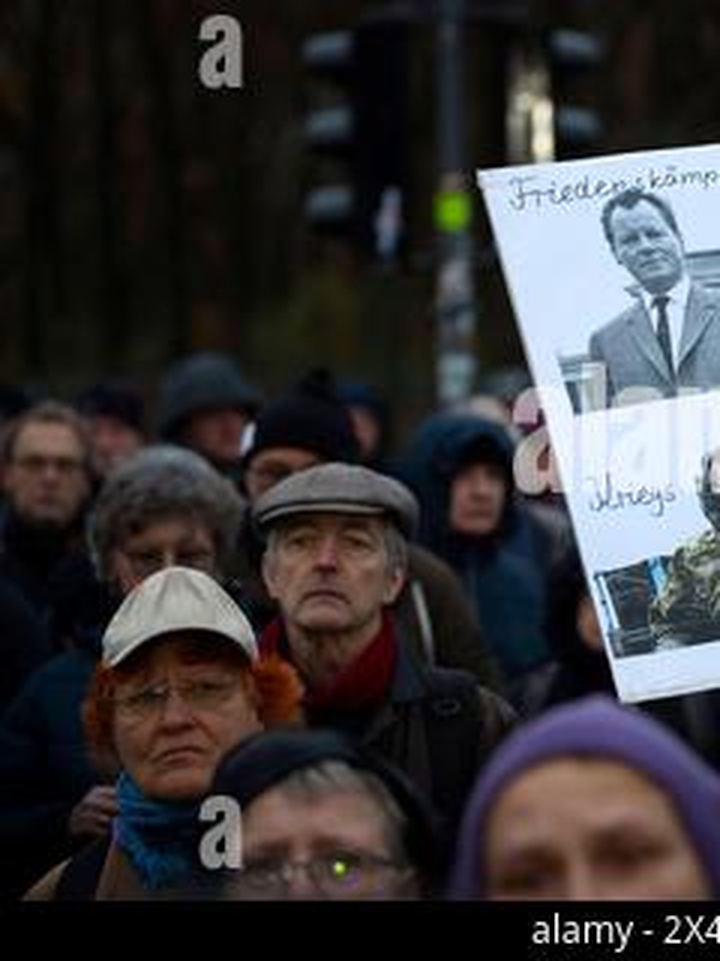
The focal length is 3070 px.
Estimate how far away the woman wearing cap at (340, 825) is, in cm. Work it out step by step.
Edges: (216, 807), (427, 809)
Real size ≈ 29.3 cm
Apparent size = √((427 − 216)² + (809 − 807)²) = 211 px
Distance from the camera = focal length × real size / apparent size = 3070 × 29.3 / 211 = 426.3 cm
